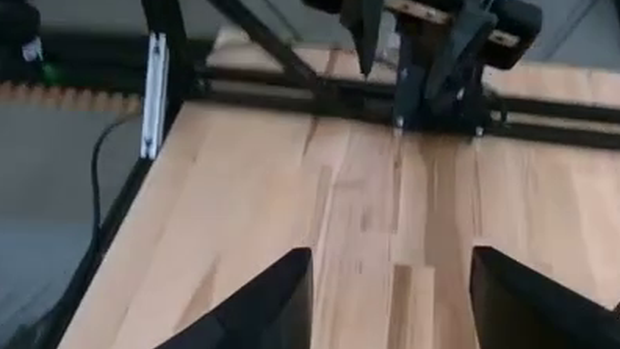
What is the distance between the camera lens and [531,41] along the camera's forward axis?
0.385 meters

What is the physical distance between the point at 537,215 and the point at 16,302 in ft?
2.543

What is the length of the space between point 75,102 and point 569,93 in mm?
723

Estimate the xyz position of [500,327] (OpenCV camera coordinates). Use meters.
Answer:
(0.034, 0.027, 0.087)

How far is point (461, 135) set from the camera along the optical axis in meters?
0.690

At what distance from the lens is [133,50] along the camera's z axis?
0.797 meters

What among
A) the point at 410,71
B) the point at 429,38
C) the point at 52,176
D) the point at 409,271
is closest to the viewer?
the point at 429,38

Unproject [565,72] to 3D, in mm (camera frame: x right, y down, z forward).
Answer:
(406, -161, 773)

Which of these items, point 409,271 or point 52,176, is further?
point 52,176

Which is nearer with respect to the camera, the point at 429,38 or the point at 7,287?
the point at 429,38

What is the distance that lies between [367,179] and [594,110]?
1.167 ft

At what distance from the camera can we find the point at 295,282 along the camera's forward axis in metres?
0.086

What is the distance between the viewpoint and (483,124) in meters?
0.684

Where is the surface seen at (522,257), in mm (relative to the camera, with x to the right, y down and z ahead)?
(242, 94, 559)

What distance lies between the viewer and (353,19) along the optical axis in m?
0.382

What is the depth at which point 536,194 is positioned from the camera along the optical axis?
2.033 feet

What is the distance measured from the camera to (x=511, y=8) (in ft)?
1.232

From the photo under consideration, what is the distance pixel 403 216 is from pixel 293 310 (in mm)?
533

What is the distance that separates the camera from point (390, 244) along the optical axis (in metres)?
0.576

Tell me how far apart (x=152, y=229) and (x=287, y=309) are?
55.0cm

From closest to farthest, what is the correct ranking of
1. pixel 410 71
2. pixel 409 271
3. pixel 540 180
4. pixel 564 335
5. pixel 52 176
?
pixel 564 335 < pixel 409 271 < pixel 540 180 < pixel 410 71 < pixel 52 176

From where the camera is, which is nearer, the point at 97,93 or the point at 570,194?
the point at 570,194

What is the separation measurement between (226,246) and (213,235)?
0.86 inches
